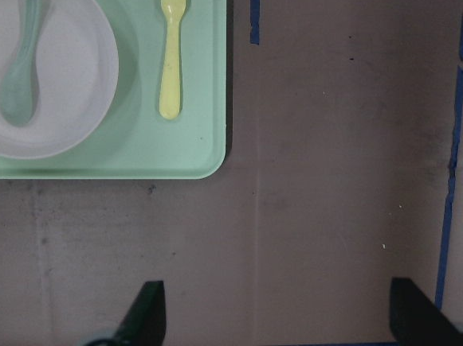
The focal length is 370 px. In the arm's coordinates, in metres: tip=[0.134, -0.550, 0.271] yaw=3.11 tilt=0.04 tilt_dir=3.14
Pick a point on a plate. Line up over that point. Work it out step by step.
Plate: at (72, 99)
Where the gripper would land: (250, 184)
Offset right in the picture ~ -0.191 m
Offset up in the picture ~ 0.098 m
Picture right, in the arm's axes = (cos(yaw), sin(yaw)) = (cos(3.11), sin(3.11)) = (-1.000, 0.032)
Picture up, in the arm's axes = (-sin(yaw), cos(yaw)) = (-0.032, -1.000)
Move = offset right * picture right + offset up * picture up = -0.191 * (-1.000, 0.032) + 0.098 * (-0.032, -1.000) = (0.188, -0.104) m
New position = tip + move = (0.134, -0.550) + (0.188, -0.104) = (0.322, -0.654) m
Distance to move = sqrt(0.188**2 + (-0.104)**2) = 0.215 m
Lined up before moving (within 0.02 m)? 0.215 >= 0.02, so no
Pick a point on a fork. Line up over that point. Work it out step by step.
Fork: at (172, 44)
Where the gripper would land: (250, 184)
Offset right in the picture ~ -0.081 m
Offset up in the picture ~ 0.155 m
Picture right, in the arm's axes = (cos(yaw), sin(yaw)) = (cos(3.11), sin(3.11)) = (-1.000, 0.032)
Picture up, in the arm's axes = (-sin(yaw), cos(yaw)) = (-0.032, -1.000)
Move = offset right * picture right + offset up * picture up = -0.081 * (-1.000, 0.032) + 0.155 * (-0.032, -1.000) = (0.076, -0.158) m
New position = tip + move = (0.134, -0.550) + (0.076, -0.158) = (0.210, -0.708) m
Distance to move = sqrt(0.076**2 + (-0.158)**2) = 0.175 m
Lined up before moving (within 0.02 m)? 0.175 >= 0.02, so no
